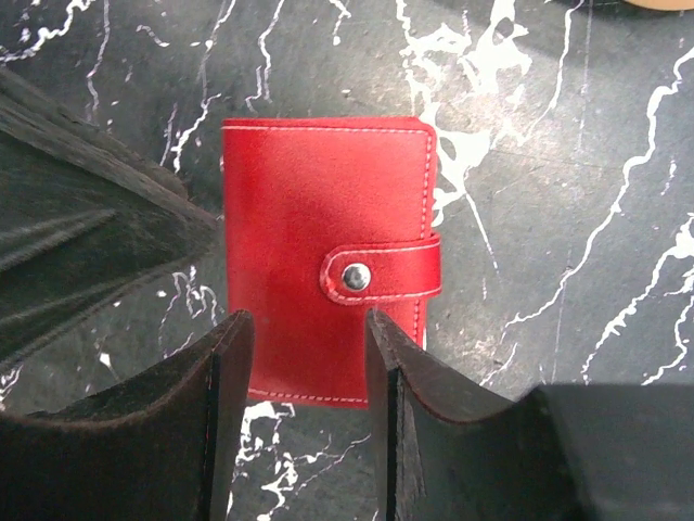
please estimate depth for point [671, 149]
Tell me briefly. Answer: Approximately 16.9 cm.
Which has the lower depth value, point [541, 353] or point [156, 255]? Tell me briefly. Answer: Point [156, 255], I think.
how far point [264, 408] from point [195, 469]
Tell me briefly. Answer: Just about 12.6 cm.
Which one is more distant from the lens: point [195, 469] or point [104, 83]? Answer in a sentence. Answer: I think point [104, 83].
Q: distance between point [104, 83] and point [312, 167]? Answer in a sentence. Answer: It comes to 9.4 cm.
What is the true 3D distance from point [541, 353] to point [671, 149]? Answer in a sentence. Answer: My estimate is 8.7 cm.
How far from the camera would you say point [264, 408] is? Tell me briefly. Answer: About 20.4 cm from the camera.
